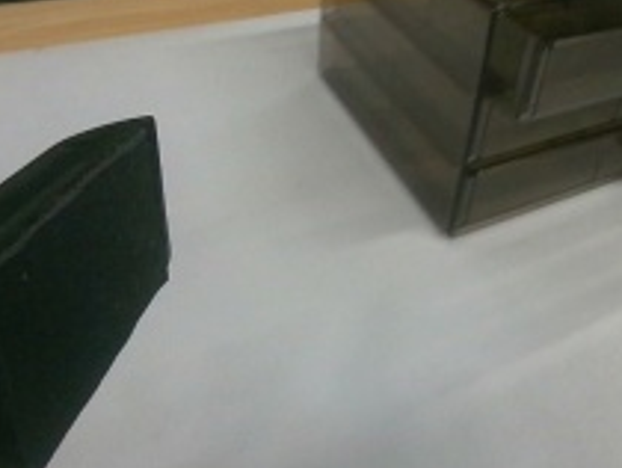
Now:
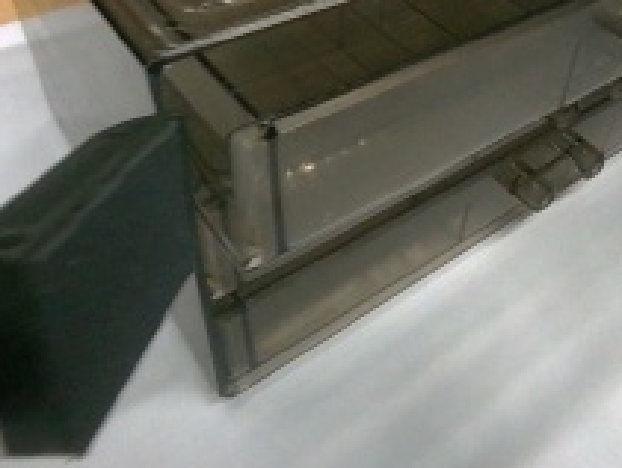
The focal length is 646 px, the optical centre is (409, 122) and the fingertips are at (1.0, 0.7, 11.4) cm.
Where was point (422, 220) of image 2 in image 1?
[576, 152]
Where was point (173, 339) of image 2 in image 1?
[414, 206]
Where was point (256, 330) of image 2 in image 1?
[475, 196]
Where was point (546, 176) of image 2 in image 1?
out of view
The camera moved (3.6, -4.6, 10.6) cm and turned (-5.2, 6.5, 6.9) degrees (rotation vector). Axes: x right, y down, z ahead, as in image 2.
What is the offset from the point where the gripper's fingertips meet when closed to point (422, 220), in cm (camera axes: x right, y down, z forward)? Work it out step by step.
Same point in image 1: (576, 152)
Lens distortion: small
With the camera's turn undone = (576, 152) rotated by (5.2, -6.5, -6.9) degrees = (499, 78)
Disparity in y = 78 − 220 = -142 px
Pixels from centre = 78 − 122 = -44 px
Depth = (focal length × move down − pixels from centre × move ahead) ÷ disparity = (646 × (-4.6) − (-44) × 10.6) ÷ (-142) = (-2971.6 − (-466.4)) ÷ (-142) = -2505.2 ÷ (-142) = 17.6 cm
Right of the camera = (x − centre x) × depth ÷ focal length = (422 − 409) × 17.6 ÷ 646 = 0.4 cm
Down from the camera = (y − centre y) × depth ÷ focal length = (220 − 122) × 17.6 ÷ 646 = 2.7 cm
Offset = (right, down, depth) − fingertips = (0.4, 2.7, 17.6) − (1.0, 0.7, 11.4) = (-0.6, 2.0, 6.2) cm
Would closing now pinch that exact spot? no
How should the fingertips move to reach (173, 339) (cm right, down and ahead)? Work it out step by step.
Same point in image 1: (414, 206)
Lens distortion: small
With the camera's turn undone = (414, 206) rotated by (5.2, -6.5, -6.9) degrees = (347, 150)
Disparity in y = 150 − 339 = -189 px
Pixels from centre = 150 − 122 = 28 px
Depth = (focal length × move down − pixels from centre × move ahead) ÷ disparity = (646 × (-4.6) − 28 × 10.6) ÷ (-189) = (-2971.6 − 296.8) ÷ (-189) = -3268.4 ÷ (-189) = 17.3 cm
Right of the camera = (x − centre x) × depth ÷ focal length = (173 − 409) × 17.3 ÷ 646 = -6.3 cm
Down from the camera = (y − centre y) × depth ÷ focal length = (339 − 122) × 17.3 ÷ 646 = 5.8 cm
Offset = (right, down, depth) − fingertips = (-6.3, 5.8, 17.3) − (1.0, 0.7, 11.4) = (-7.3, 5.1, 5.9) cm
Would closing now pinch that exact spot? no
